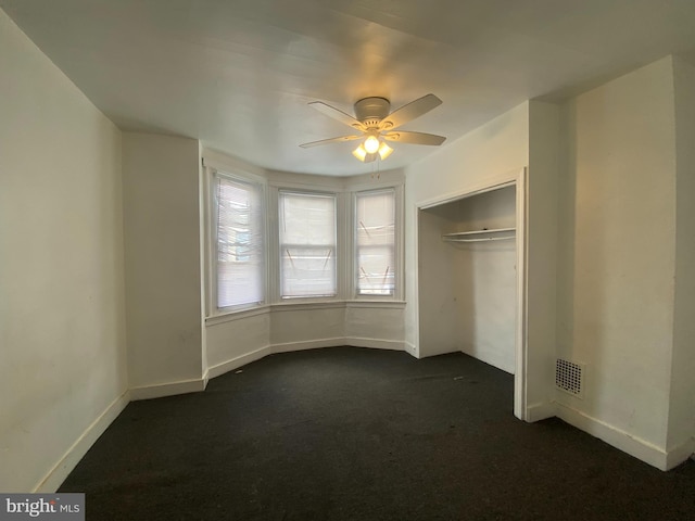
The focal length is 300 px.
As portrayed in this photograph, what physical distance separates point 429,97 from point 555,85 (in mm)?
1062

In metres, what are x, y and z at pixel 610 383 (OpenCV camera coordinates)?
(1.87, 0.87, 2.11)

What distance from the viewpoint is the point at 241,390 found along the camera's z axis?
3.03 meters

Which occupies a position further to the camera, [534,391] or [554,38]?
[534,391]

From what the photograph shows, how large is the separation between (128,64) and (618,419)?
12.9 ft

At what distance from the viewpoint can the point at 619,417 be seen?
6.77ft

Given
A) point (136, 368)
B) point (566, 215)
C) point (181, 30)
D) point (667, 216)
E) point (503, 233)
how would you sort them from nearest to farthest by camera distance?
point (181, 30)
point (667, 216)
point (566, 215)
point (136, 368)
point (503, 233)

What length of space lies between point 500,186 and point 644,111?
936 mm

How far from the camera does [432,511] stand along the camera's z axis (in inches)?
61.7

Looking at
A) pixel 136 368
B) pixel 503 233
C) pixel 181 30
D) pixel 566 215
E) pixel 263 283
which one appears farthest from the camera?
pixel 263 283

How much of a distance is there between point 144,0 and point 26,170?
3.58 ft

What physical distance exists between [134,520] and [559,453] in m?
2.58

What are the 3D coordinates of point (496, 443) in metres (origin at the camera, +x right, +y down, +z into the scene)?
(1.07, 1.31, 2.13)

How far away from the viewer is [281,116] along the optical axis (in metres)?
2.46

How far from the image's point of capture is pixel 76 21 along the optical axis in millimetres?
1438

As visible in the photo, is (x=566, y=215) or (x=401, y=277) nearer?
(x=566, y=215)

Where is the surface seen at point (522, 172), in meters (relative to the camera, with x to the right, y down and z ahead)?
(1.37, -0.69, 2.33)

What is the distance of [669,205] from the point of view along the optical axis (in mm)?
1808

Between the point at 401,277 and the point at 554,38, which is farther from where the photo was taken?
the point at 401,277

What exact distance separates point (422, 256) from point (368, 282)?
920mm

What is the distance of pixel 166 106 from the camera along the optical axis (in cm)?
228

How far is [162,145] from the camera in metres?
2.83

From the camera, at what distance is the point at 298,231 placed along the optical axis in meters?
4.25
